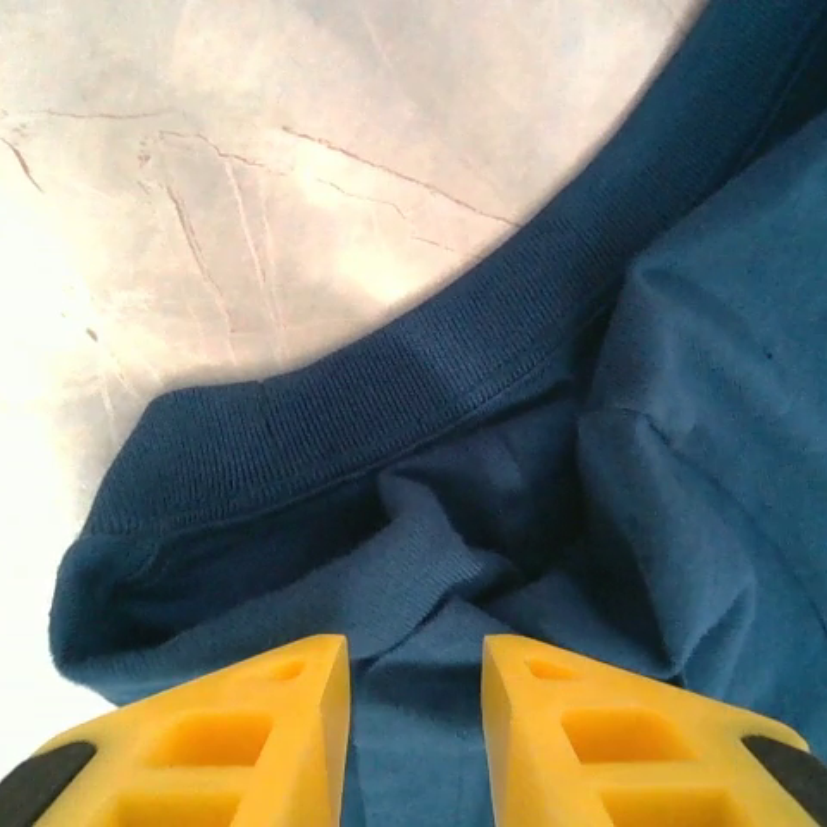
Find the ribbed collar. Give the pixel, then the depth in inches. (Use "absent" if it's out of view.) -> (388, 388), 4.9 inches
